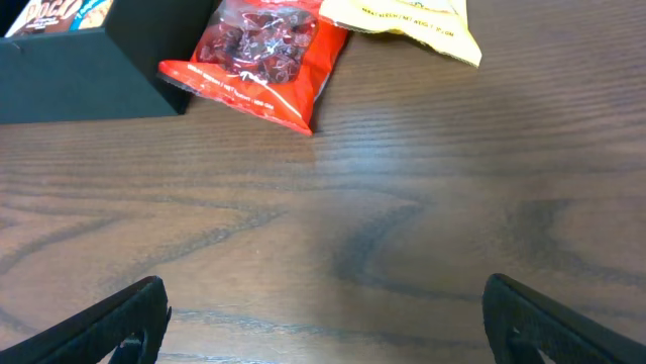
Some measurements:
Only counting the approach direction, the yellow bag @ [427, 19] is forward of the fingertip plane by 16.2cm.
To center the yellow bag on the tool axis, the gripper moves 6.8cm to the right and 7.8cm up.
